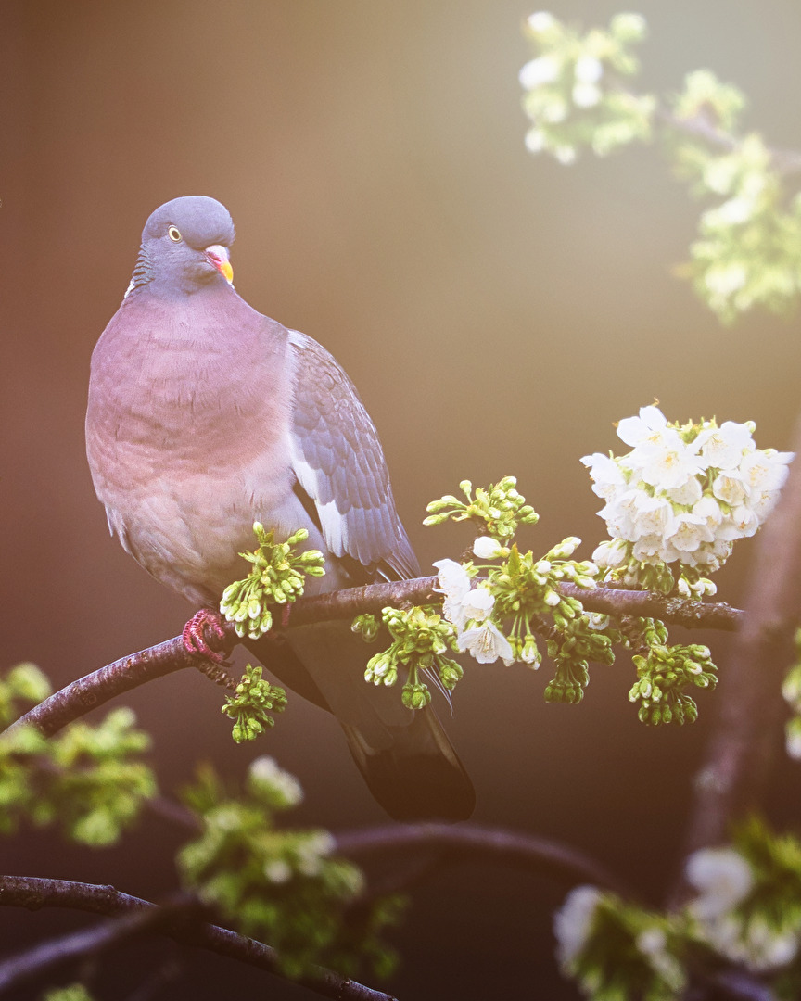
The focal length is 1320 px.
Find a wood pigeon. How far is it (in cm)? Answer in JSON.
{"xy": [247, 462], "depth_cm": 77.2}
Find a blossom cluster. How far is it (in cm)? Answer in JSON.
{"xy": [682, 495], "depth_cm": 62.2}
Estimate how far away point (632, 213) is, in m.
0.89
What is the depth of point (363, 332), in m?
0.92
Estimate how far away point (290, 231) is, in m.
0.92
